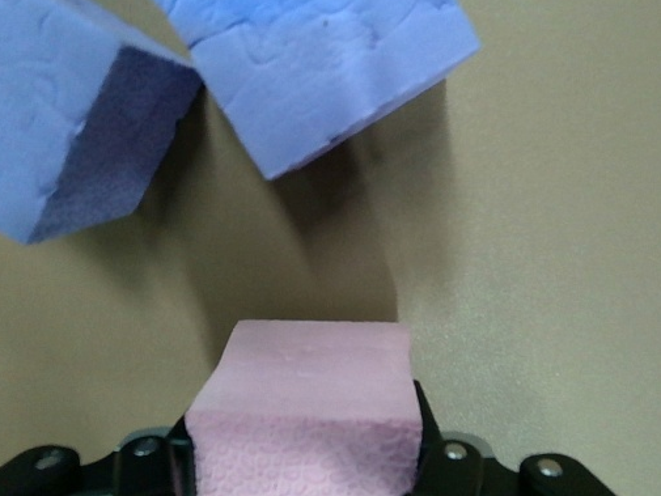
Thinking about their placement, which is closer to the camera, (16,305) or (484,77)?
(484,77)

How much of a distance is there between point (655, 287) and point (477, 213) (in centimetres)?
7.0

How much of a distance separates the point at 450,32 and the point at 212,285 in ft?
0.410

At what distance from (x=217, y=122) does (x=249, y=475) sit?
0.114 meters

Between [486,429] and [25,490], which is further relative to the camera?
[486,429]

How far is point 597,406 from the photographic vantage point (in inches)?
7.49

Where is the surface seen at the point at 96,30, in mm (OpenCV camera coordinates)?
(-55, -51, 117)

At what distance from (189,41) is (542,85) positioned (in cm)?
11.6

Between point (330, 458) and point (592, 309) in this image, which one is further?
point (592, 309)

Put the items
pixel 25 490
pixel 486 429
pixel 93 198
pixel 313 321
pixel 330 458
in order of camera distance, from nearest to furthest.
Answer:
pixel 25 490 → pixel 330 458 → pixel 93 198 → pixel 313 321 → pixel 486 429

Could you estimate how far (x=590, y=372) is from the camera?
0.187 m

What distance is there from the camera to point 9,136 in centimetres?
12.5

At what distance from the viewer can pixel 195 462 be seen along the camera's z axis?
0.416ft

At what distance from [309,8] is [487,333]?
130 mm

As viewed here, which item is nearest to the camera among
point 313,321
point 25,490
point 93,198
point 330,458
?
point 25,490

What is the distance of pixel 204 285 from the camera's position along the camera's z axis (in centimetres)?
19.2

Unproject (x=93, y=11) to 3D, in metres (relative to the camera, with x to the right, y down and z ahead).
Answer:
(-0.068, -0.068, 0.144)

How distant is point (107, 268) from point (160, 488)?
116mm

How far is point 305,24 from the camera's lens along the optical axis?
11.3 centimetres

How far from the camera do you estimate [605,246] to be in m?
0.177

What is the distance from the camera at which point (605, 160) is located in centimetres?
17.0

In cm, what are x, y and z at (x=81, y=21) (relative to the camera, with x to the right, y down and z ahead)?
(-5.8, -5.3, 11.7)

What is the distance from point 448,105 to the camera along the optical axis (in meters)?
0.170
